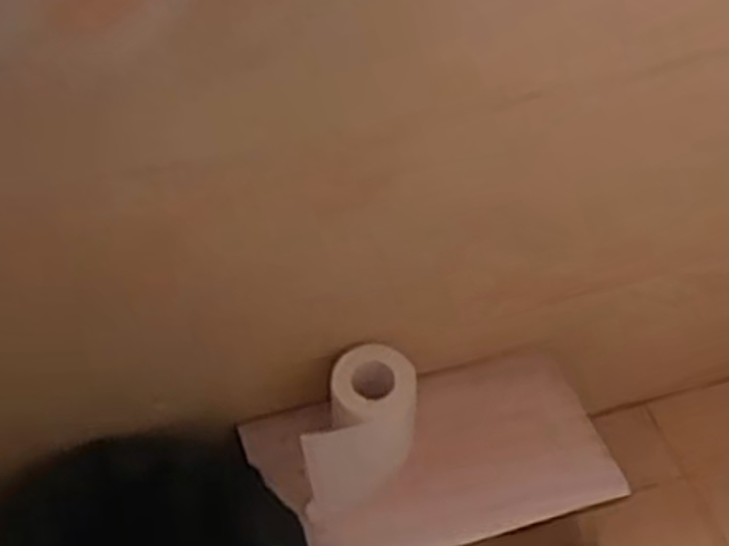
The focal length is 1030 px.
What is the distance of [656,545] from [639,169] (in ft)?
1.715

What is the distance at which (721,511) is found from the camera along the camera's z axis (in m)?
1.298

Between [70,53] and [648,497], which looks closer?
[70,53]

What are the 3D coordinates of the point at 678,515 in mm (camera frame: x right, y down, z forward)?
(380, 294, 1275)

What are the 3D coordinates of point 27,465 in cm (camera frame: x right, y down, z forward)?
(-30.7, 17.6, 92.3)

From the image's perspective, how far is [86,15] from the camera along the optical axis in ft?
2.163

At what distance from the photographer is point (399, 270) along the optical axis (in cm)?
97.3

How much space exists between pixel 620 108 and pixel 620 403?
1.835 ft

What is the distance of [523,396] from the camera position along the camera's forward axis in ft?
3.624

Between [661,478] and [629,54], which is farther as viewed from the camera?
[661,478]

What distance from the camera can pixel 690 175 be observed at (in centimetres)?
99.1

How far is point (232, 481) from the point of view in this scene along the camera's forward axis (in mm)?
1002

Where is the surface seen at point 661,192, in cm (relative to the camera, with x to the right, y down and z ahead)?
(28.1, -7.6, 99.6)

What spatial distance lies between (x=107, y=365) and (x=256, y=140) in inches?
11.13

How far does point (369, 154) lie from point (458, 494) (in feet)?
1.229

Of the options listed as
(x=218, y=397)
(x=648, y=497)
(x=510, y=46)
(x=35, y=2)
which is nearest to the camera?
(x=35, y=2)

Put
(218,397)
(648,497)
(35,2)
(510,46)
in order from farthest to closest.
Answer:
(648,497) > (218,397) > (510,46) > (35,2)

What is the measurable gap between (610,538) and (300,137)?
0.705 meters

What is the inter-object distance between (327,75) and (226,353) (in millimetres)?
347

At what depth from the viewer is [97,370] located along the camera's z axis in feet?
3.030

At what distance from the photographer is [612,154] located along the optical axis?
929 mm

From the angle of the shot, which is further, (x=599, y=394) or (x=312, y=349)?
(x=599, y=394)

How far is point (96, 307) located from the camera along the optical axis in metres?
0.872
